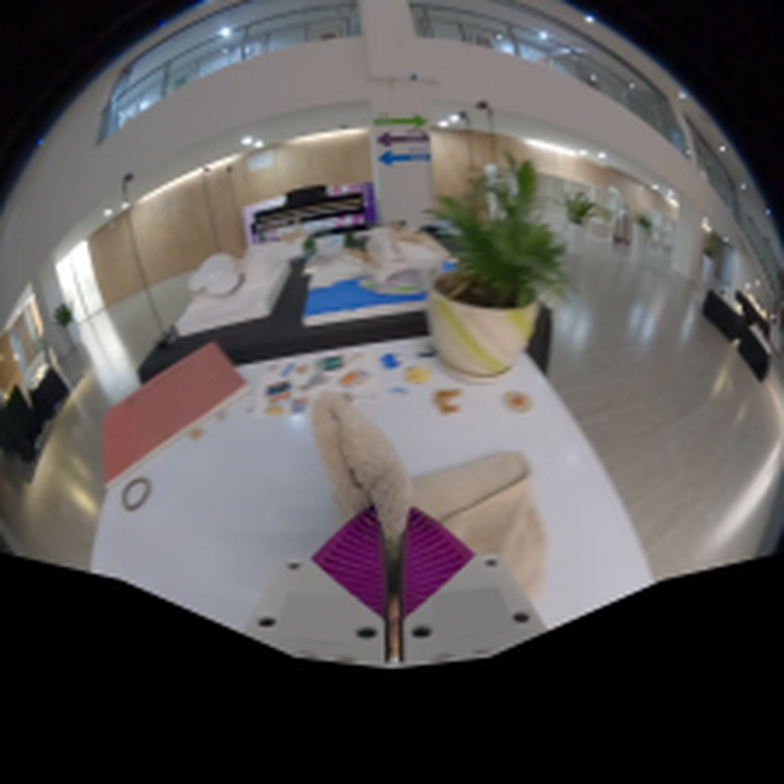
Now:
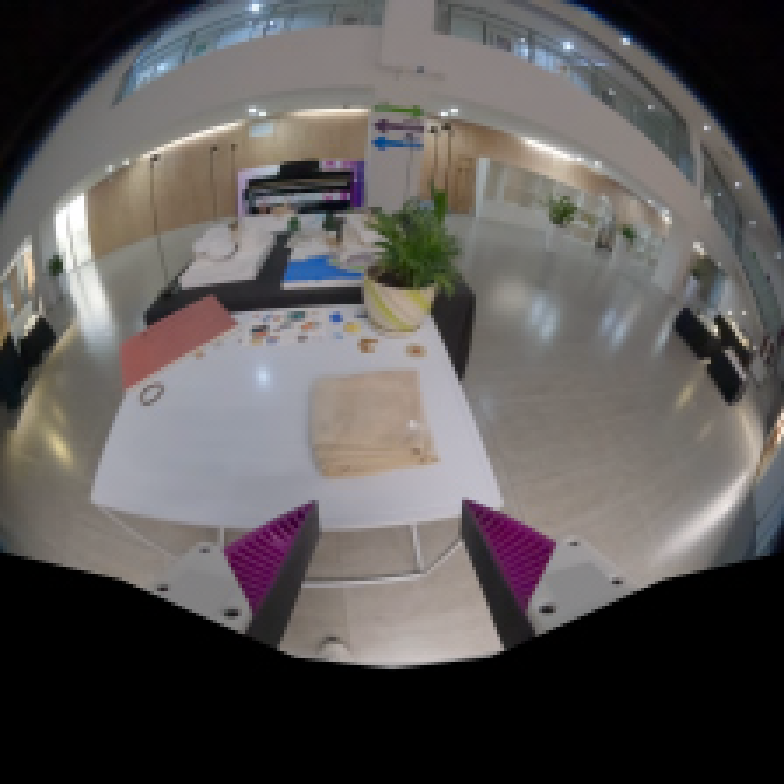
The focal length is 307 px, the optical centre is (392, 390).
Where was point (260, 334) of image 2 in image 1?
[281, 396]
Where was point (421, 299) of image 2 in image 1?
[523, 321]
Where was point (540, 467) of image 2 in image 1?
hidden
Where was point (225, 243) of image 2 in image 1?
[228, 274]
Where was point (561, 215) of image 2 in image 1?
[579, 214]
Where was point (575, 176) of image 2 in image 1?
[582, 172]
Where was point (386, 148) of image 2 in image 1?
[394, 164]
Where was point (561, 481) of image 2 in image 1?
[638, 506]
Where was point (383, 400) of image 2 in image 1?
[505, 503]
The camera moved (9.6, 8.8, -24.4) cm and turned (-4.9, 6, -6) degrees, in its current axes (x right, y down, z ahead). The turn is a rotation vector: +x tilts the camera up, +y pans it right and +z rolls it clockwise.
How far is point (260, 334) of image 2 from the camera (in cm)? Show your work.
Match in image 1: (281, 396)
Lens distortion: too large to triangulate
Depth by eye ≈ 72.9 cm
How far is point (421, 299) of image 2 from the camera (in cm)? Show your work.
Match in image 1: (523, 321)
Lens distortion: too large to triangulate
Depth by eye ≈ 67.1 cm
